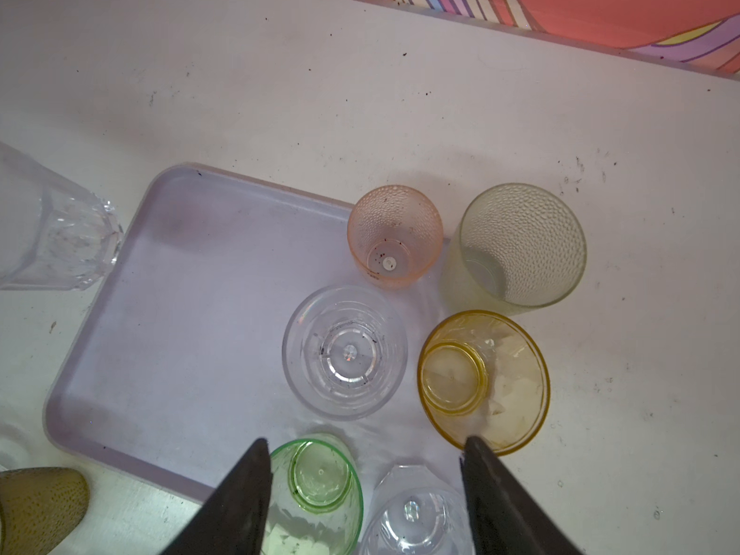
(1) Which one is closer up, the spot at pixel <140, 174> or the spot at pixel <572, 470>?
[a] the spot at pixel <140, 174> [b] the spot at pixel <572, 470>
Solution: [b] the spot at pixel <572, 470>
(2) Has the spot at pixel <229, 134> got more than 20 centimetres of space between it and the camera?
[a] No [b] Yes
Solution: [b] Yes
(3) Judge whether the spot at pixel <300, 263> lies more than 45 centimetres away from the camera.
[a] Yes [b] No
Solution: [b] No
